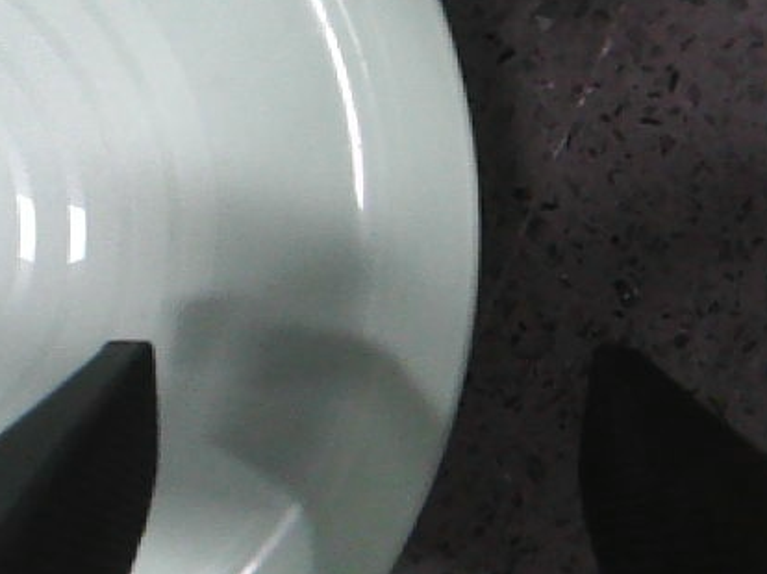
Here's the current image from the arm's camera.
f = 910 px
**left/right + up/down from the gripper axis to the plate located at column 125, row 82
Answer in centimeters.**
3.7 centimeters left, 3.5 centimeters up.

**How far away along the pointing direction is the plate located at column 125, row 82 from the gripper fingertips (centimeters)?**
3.3 centimeters.

